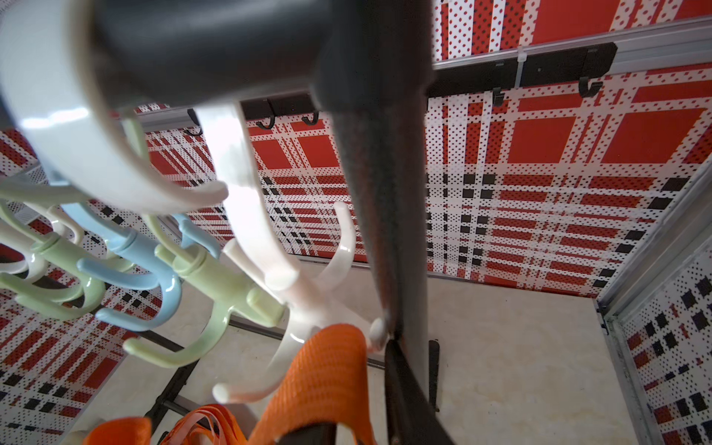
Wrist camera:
closest between pixel x=312, y=367 and pixel x=529, y=395: Pixel x=312, y=367.
more distant of pixel x=590, y=270 / pixel x=605, y=95: Pixel x=590, y=270.
camera depth of pixel x=474, y=59: 28.8 cm.
pixel x=399, y=359 depth (from camera): 8.3 cm.
range to pixel x=265, y=114: 40.1 cm.
